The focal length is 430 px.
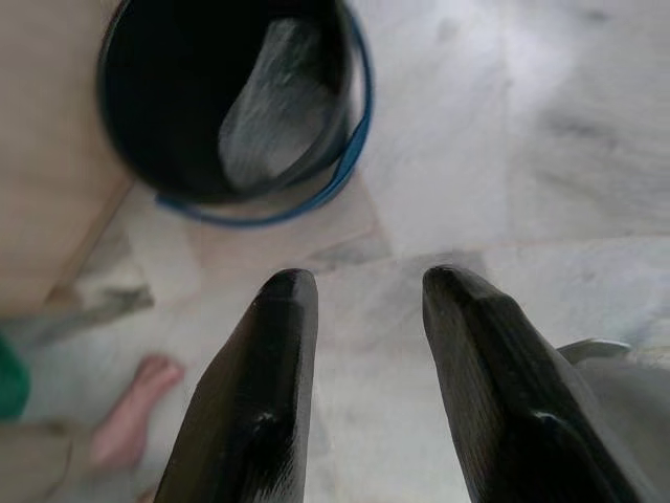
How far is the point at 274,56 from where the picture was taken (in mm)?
533

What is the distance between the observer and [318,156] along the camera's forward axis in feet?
1.531

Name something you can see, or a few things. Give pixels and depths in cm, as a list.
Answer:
- grey liner (278, 104): 56.5 cm

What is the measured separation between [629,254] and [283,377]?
66.0cm

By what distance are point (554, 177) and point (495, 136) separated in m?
0.100

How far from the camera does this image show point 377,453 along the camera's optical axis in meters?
0.649

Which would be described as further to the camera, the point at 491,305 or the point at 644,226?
the point at 644,226

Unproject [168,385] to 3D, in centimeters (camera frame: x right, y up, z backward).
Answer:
(-29.7, -24.1, -74.5)

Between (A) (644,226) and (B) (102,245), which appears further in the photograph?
(B) (102,245)

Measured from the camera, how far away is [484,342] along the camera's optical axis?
6.6 cm

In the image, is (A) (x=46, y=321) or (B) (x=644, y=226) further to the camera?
(A) (x=46, y=321)

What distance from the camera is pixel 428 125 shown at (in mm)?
635

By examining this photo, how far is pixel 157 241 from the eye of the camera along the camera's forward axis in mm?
749

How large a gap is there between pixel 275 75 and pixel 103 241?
0.486m

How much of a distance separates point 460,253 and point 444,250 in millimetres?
23

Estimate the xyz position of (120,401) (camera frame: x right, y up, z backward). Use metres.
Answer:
(-0.374, -0.267, -0.732)

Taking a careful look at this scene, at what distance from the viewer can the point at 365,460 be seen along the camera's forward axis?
65.3 cm

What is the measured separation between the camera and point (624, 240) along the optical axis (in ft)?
1.902
